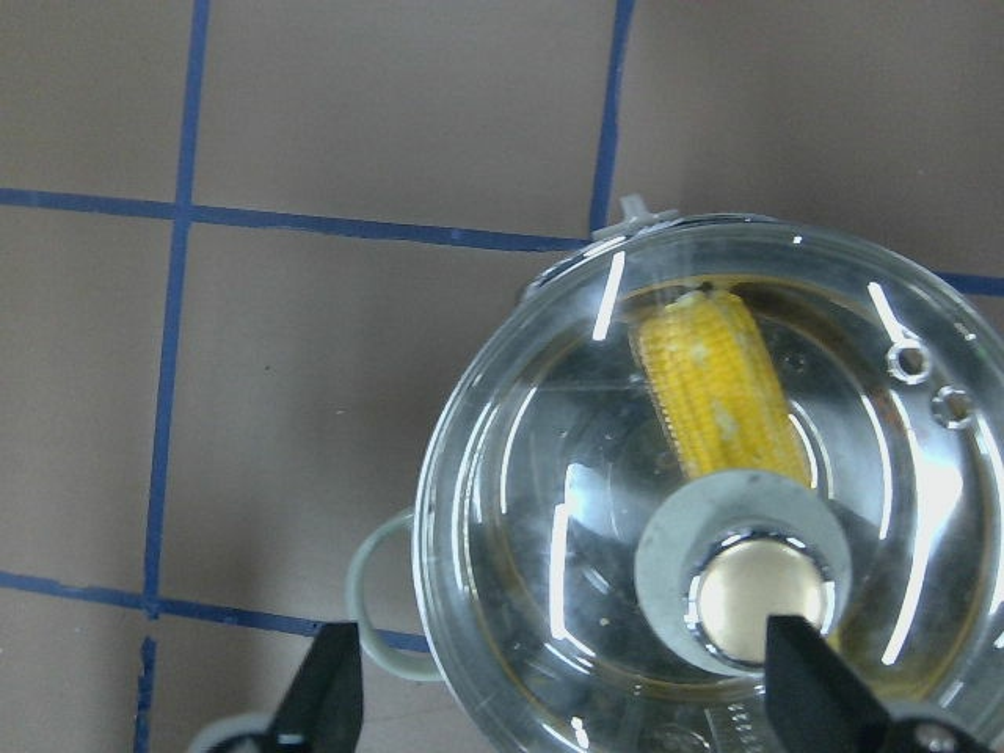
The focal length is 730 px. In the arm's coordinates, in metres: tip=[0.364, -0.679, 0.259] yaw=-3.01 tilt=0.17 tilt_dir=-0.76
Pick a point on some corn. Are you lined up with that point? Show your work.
Corn: at (702, 353)
Where the gripper would land: (576, 498)
Gap right in the picture ≈ 0.056 m
Gap up in the picture ≈ 0.070 m
Picture right, in the arm's axes = (cos(yaw), sin(yaw)) = (cos(-3.01), sin(-3.01)) = (-0.991, -0.131)
Picture up, in the arm's axes = (-sin(yaw), cos(yaw)) = (0.131, -0.991)
Move = gap right × picture right + gap up × picture up = 0.056 × (-0.991, -0.131) + 0.070 × (0.131, -0.991) = (-0.046, -0.077) m
New position = tip + move = (0.364, -0.679) + (-0.046, -0.077) = (0.318, -0.756) m
Distance to move = √((-0.046)² + (-0.077)²) = 0.090 m
Lined up (within 0.02 m)? 0.090 ≥ 0.02, so no
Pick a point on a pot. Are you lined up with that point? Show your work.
Pot: at (730, 422)
Where the gripper would land: (576, 498)
Gap right in the picture ≈ 0.067 m
Gap up in the picture ≈ 0.041 m
Picture right, in the arm's axes = (cos(yaw), sin(yaw)) = (cos(-3.01), sin(-3.01)) = (-0.991, -0.131)
Picture up, in the arm's axes = (-sin(yaw), cos(yaw)) = (0.131, -0.991)
Move = gap right × picture right + gap up × picture up = 0.067 × (-0.991, -0.131) + 0.041 × (0.131, -0.991) = (-0.061, -0.049) m
New position = tip + move = (0.364, -0.679) + (-0.061, -0.049) = (0.303, -0.728) m
Distance to move = √((-0.061)² + (-0.049)²) = 0.078 m
Lined up (within 0.02 m)? 0.078 ≥ 0.02, so no
